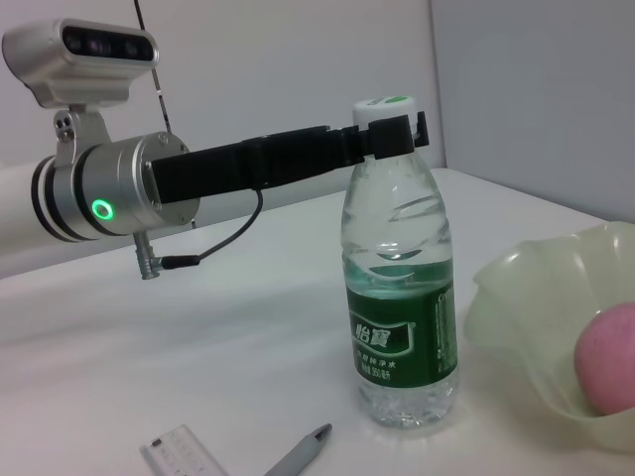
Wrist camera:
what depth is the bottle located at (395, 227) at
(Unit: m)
The estimated depth of the bottle located at (395, 227) from the camera is 0.301 metres.
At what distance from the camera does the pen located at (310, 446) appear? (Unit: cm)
Looking through the camera, the pen located at (310, 446) is about 33.5 centimetres away.
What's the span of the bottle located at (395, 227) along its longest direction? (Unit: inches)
The longest side of the bottle located at (395, 227) is approximately 7.1 inches.
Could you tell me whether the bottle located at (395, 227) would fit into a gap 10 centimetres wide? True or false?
True
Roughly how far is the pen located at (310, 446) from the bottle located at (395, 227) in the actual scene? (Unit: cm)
distance from the pen located at (310, 446) to the bottle located at (395, 227) is roughly 13.3 centimetres
